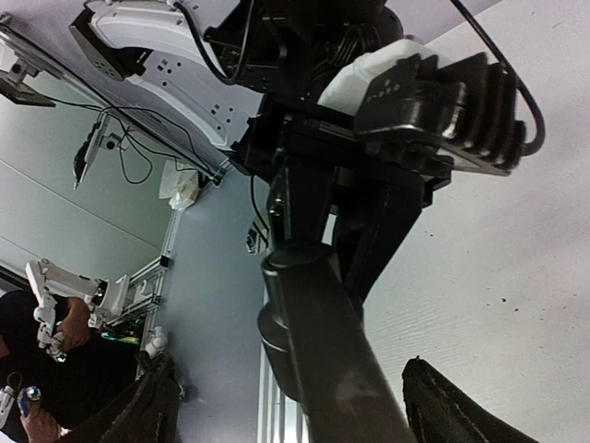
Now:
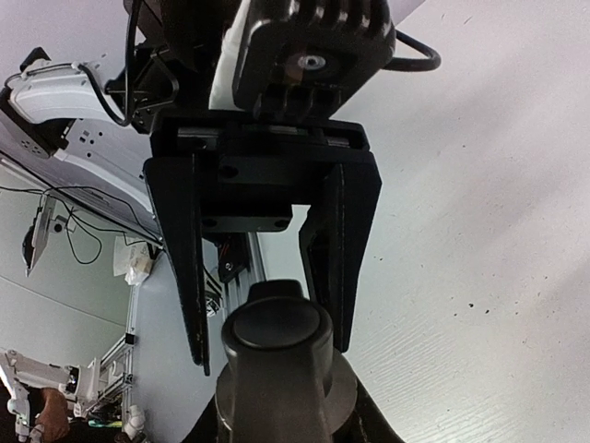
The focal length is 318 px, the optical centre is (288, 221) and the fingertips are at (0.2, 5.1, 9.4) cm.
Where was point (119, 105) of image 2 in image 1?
[217, 55]
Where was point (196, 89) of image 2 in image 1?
[300, 54]
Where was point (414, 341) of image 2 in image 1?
[445, 320]
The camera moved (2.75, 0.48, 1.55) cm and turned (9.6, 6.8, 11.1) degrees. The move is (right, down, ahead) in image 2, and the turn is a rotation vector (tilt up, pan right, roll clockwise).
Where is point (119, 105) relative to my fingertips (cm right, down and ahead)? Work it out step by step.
In image 1: (217, 55)
Lens distortion: too large to triangulate
Depth ≈ 21.4 cm
Right of the camera ≈ -13.2 cm
Down from the camera ≈ -9.1 cm
From the fingertips = (right, down, depth) - fingertips = (-13.2, -9.1, 21.4) - (0.2, 5.1, 9.4) = (-13.4, -14.2, 12.0) cm
Between the fingers? no
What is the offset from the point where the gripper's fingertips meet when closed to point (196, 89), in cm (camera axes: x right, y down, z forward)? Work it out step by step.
In image 1: (300, 54)
Lens distortion: too large to triangulate
Depth ≈ 18.9 cm
Right of the camera ≈ -6.0 cm
Down from the camera ≈ -8.6 cm
From the fingertips = (right, down, depth) - fingertips = (-6.0, -8.6, 18.9) - (0.2, 5.1, 9.4) = (-6.2, -13.7, 9.5) cm
Between the fingers? no
